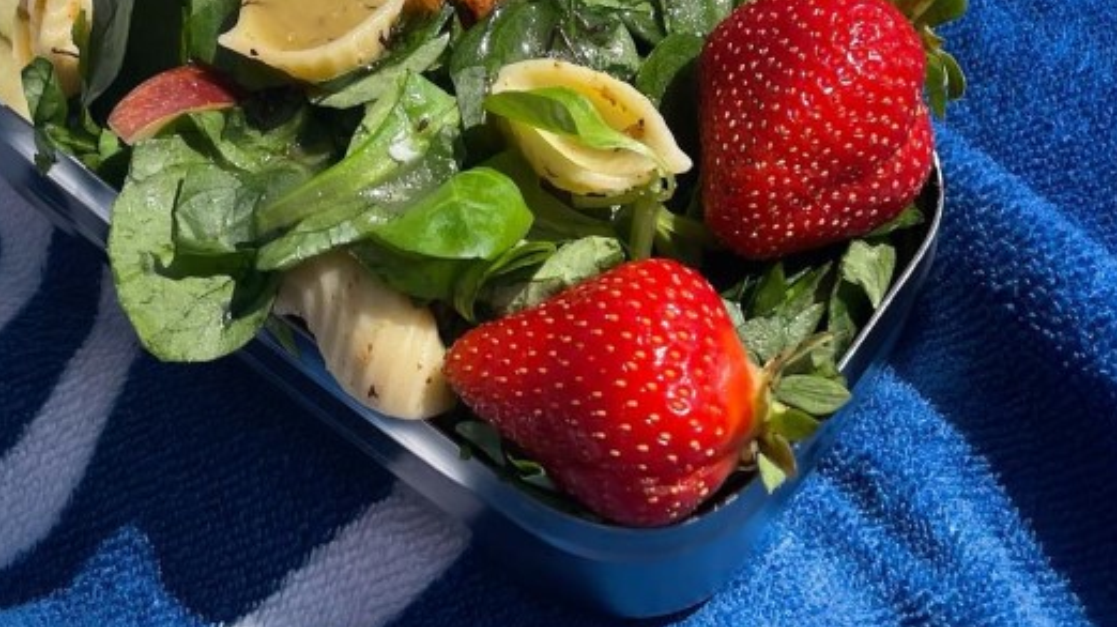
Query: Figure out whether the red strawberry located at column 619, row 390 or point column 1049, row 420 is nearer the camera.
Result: red strawberry located at column 619, row 390
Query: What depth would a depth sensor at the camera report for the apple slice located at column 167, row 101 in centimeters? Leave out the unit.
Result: 41.6
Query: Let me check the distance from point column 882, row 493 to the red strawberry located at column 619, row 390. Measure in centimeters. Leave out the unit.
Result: 9.0
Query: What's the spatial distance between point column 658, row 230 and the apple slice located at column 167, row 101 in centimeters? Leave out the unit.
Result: 8.3
